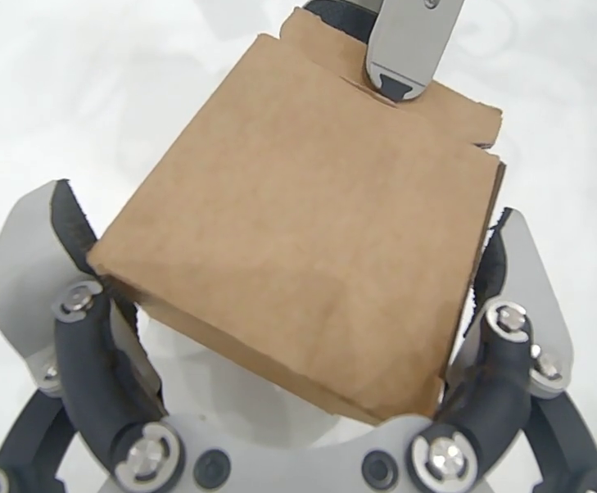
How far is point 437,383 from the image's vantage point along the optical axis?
0.290 feet

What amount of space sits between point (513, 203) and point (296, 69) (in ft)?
0.501

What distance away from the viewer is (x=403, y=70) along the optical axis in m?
0.114

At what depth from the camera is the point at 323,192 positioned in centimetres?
9.6

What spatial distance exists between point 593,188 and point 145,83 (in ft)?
0.837

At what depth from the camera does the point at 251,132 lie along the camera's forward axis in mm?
100

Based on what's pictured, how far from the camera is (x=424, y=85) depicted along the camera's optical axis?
11.6 centimetres

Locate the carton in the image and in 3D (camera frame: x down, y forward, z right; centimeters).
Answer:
(309, 222), at (-0.6, 9.2, 0.3)

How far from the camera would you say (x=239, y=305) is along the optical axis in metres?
0.083

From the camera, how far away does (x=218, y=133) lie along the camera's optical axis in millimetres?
99

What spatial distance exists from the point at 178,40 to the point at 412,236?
176 millimetres

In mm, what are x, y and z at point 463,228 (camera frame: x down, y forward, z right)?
(-5, 101, 43)

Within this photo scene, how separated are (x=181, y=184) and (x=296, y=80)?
46mm

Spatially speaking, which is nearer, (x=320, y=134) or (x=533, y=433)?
(x=533, y=433)

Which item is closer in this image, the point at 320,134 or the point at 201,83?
the point at 320,134

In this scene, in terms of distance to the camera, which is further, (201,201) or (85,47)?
(85,47)

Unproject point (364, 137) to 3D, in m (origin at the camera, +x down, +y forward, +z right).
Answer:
(-0.030, 0.105, 0.018)

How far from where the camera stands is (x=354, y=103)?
0.109 m
